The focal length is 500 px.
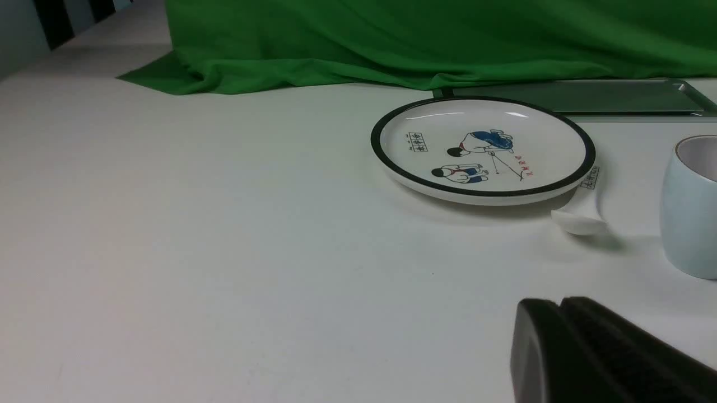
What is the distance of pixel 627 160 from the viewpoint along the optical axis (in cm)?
45.5

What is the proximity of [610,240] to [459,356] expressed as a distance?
0.159 metres

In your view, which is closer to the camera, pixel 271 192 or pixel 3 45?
pixel 271 192

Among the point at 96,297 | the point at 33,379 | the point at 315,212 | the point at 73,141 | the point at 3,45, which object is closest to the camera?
the point at 33,379

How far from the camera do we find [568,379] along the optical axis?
86 millimetres

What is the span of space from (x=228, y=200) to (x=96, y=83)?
1.171 ft

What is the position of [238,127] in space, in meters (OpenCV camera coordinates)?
(-0.127, -0.085, 0.532)

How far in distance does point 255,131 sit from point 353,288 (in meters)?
0.257

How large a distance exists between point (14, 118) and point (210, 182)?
29.5 centimetres

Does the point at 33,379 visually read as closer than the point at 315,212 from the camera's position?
Yes

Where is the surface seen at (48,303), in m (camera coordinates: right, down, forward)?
(-0.200, 0.061, 0.327)

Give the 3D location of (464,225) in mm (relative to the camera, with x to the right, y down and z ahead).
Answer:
(78, 14, 380)

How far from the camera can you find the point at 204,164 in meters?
0.469

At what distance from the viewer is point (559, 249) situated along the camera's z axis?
35.5 centimetres

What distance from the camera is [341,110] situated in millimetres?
560

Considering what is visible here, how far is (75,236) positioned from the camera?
0.385 metres

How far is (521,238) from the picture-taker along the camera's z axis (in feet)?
1.200

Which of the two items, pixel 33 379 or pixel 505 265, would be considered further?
pixel 505 265

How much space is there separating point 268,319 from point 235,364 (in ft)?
0.114

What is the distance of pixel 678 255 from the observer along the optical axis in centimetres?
33.3

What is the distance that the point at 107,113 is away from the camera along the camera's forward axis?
0.568 m

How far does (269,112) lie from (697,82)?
504 millimetres

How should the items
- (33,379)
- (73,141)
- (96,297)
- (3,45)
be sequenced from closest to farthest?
(33,379) < (96,297) < (73,141) < (3,45)
